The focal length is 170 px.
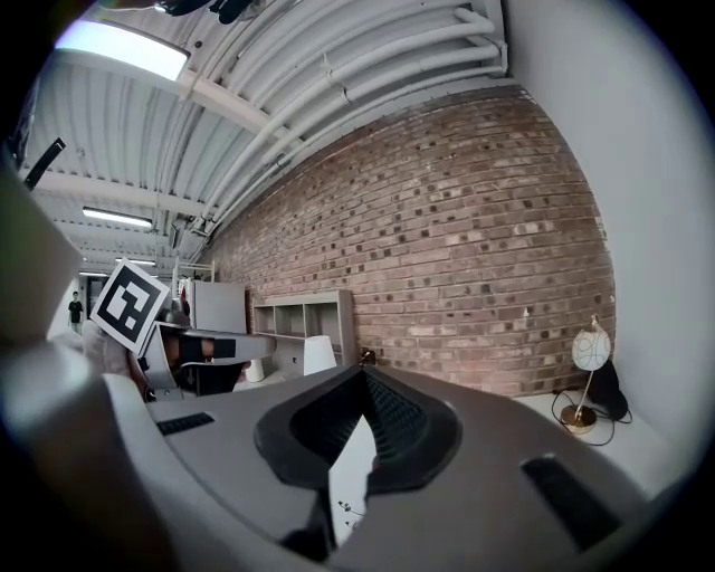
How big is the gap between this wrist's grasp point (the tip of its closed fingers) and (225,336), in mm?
131

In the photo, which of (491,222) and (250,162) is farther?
(250,162)

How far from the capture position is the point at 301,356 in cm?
112.1

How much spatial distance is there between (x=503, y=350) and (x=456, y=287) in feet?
1.159

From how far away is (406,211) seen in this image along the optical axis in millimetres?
829

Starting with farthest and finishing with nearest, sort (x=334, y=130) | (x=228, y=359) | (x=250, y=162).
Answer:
(x=250, y=162), (x=334, y=130), (x=228, y=359)

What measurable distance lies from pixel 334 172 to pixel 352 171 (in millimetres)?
165

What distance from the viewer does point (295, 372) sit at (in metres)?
1.148

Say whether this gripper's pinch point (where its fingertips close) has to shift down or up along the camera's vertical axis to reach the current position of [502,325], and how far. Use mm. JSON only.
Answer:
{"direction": "down", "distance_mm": 118}

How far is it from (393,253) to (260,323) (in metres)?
1.170

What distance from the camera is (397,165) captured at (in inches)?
33.83

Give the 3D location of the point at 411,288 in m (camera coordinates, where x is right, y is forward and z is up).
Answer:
(0.243, 0.803, -0.014)

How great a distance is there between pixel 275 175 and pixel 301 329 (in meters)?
1.526

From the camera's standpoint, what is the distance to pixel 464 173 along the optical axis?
26.80 inches

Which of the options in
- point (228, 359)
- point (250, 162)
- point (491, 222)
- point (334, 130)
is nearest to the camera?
point (228, 359)

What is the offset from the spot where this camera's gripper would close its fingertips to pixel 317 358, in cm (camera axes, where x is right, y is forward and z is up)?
(-18.1, 57.8, -25.8)

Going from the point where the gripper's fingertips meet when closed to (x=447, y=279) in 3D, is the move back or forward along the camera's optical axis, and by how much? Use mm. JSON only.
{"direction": "forward", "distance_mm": 618}

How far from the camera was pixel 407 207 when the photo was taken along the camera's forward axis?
827 mm

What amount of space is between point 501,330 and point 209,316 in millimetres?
2031

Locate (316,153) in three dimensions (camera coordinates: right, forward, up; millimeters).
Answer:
(-385, 1214, 1137)

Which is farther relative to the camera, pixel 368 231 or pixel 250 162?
pixel 250 162

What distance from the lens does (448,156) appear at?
2.350 feet

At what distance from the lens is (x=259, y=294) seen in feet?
4.864

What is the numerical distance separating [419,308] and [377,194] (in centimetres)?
68.0

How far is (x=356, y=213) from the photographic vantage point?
0.976 metres

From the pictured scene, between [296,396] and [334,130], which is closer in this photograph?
[296,396]

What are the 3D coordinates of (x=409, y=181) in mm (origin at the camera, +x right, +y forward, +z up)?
(261, 822, 570)
